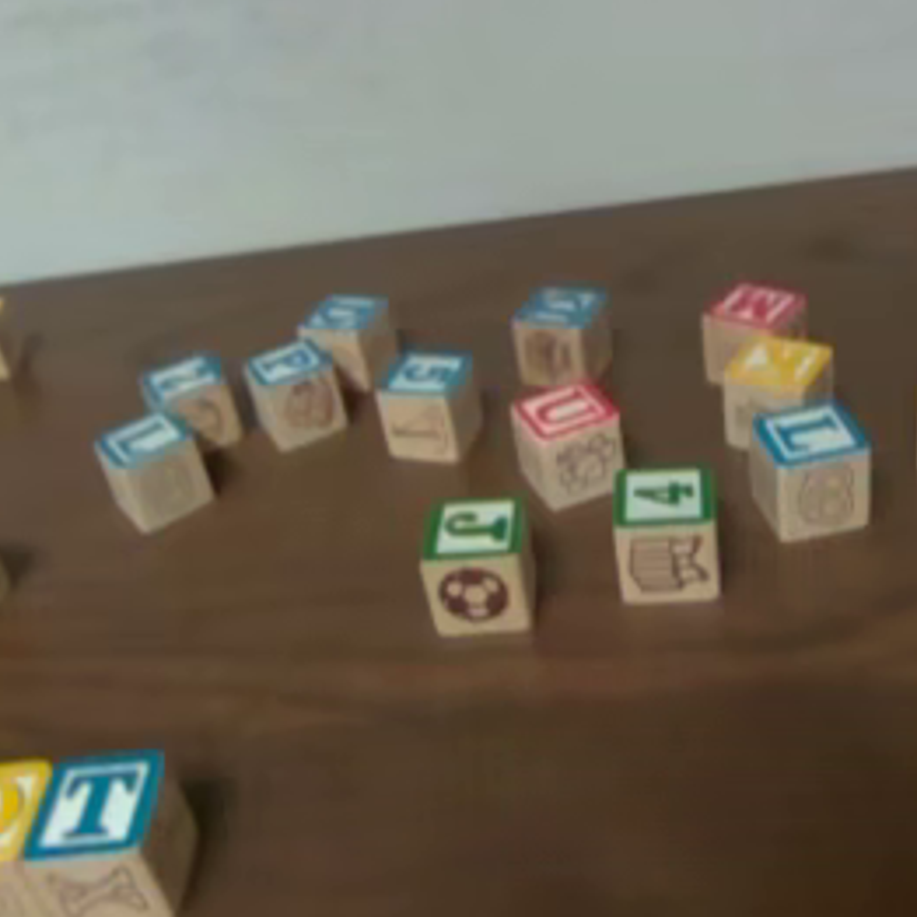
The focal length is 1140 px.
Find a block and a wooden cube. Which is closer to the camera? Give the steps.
Block: at (117, 831), depth ≈ 26.8 cm
Wooden cube: at (817, 453), depth ≈ 35.2 cm
Depths: 26.8 < 35.2
Closer: block
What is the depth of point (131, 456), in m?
0.413
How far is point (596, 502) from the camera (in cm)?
39.8
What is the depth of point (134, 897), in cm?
27.4
